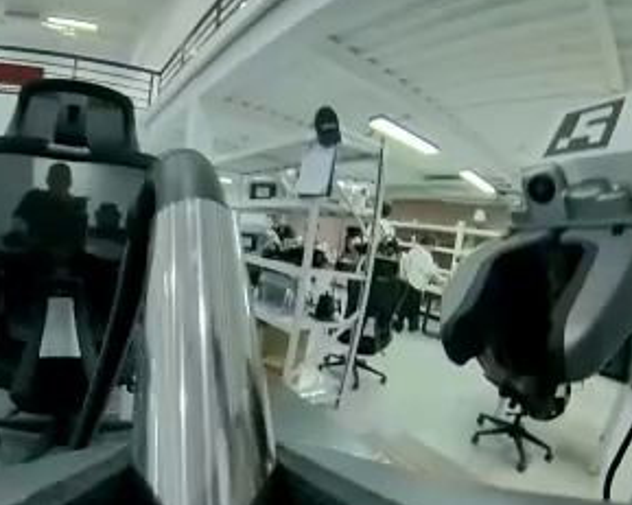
Prompt: If I'm looking through this camera, how far away is the spot at (158,127)? In m, please.
Response: 4.64m, roughly.

Prompt: From the camera, how far is the spot at (119,25)? In m, please.
Response: It's roughly 6.50m from the lens.

Prompt: At what distance from the camera does the spot at (379,412) appear? In m, please.
Response: The depth is 2.54m.

